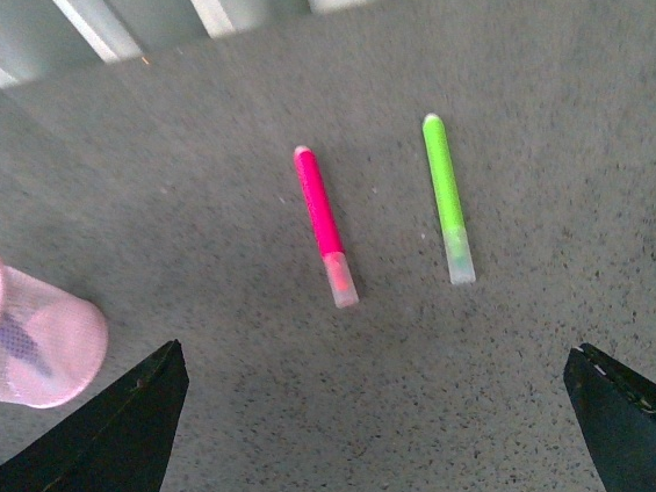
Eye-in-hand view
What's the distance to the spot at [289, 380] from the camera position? 29.7 cm.
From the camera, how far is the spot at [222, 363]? 31.4 cm.
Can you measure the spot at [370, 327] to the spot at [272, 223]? 11.3 cm.
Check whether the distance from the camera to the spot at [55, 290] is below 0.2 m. No.
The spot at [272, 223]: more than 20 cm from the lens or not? Yes.
